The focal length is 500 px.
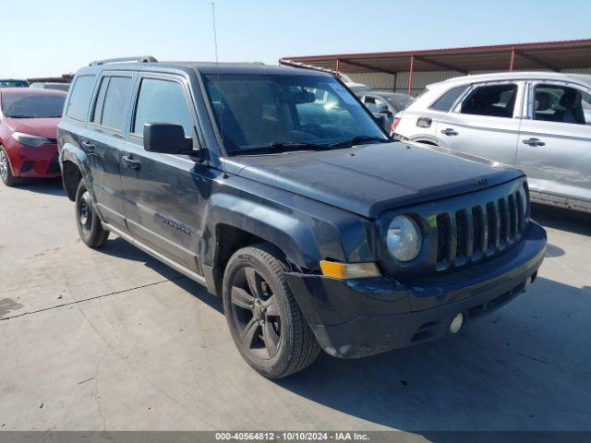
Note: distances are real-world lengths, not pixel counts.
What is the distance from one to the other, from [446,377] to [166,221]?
2261 millimetres

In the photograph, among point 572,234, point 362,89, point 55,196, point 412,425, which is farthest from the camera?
point 362,89

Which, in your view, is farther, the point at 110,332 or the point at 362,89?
the point at 362,89

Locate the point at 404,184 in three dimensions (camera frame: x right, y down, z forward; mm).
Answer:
(592, -204, 2701)

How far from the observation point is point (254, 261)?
9.46 feet

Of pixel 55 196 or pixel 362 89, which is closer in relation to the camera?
pixel 55 196

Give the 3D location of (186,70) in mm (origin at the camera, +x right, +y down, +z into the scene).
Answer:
(-802, -1106, 3627)

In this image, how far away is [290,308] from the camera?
106 inches

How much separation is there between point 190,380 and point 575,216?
6.01m

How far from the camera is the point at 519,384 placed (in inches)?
120

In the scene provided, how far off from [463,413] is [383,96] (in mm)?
11242

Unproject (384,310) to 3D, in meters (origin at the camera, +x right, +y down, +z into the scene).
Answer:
(0.43, 0.43, 2.39)

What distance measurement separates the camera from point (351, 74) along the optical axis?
34.5 metres

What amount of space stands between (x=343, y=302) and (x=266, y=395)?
92cm

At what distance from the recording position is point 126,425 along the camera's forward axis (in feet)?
8.90

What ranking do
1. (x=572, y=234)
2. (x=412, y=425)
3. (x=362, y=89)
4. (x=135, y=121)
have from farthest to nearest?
(x=362, y=89) → (x=572, y=234) → (x=135, y=121) → (x=412, y=425)

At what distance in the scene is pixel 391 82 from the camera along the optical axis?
33.0 metres

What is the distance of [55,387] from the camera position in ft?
10.0

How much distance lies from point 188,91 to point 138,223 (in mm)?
1316

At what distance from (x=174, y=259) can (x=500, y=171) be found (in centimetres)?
244

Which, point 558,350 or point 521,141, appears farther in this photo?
point 521,141

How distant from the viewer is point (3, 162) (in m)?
8.90

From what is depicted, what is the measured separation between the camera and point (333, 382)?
3.08m
